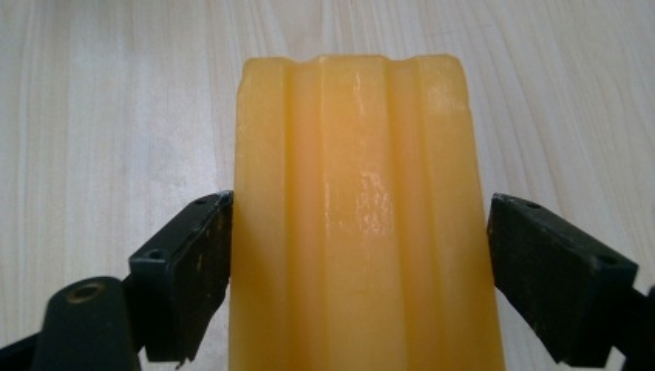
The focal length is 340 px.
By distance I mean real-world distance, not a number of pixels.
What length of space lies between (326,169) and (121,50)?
0.599 feet

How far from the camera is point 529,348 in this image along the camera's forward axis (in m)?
0.164

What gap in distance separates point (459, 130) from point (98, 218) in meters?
0.185

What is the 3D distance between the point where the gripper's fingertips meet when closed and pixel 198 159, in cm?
11.2

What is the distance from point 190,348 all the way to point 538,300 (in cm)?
7.7

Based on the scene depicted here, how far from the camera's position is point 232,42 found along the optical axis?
0.667 feet

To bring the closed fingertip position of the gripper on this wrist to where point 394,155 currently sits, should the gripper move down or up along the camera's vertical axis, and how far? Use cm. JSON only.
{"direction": "up", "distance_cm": 1.7}

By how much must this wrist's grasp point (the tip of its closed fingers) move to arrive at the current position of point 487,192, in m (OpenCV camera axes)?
(0.078, -0.005, 0.069)

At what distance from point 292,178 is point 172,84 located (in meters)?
0.152

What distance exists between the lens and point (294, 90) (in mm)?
96

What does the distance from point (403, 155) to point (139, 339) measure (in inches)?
3.09

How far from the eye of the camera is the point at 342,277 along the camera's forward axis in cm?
7.5

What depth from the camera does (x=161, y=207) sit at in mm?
181

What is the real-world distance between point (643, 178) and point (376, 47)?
16.5cm

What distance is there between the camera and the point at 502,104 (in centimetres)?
19.2

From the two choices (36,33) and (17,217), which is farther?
(36,33)

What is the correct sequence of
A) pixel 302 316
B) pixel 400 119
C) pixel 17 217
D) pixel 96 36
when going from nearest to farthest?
pixel 302 316
pixel 400 119
pixel 17 217
pixel 96 36

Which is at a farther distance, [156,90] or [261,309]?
[156,90]

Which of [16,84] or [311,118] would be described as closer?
[311,118]

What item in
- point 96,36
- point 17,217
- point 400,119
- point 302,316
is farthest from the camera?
point 96,36

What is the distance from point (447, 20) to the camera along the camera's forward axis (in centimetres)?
20.5

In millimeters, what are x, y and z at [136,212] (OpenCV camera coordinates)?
(-102, 14, 180)

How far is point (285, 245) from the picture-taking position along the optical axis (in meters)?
0.078

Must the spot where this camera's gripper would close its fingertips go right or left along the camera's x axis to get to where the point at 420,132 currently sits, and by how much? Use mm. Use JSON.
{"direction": "right", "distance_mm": 19}

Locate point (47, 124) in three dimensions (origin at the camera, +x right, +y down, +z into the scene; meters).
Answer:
(-0.161, -0.036, 0.192)

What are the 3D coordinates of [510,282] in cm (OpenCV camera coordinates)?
(4.7, 2.4, 8.4)

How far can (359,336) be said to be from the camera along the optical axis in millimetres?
72
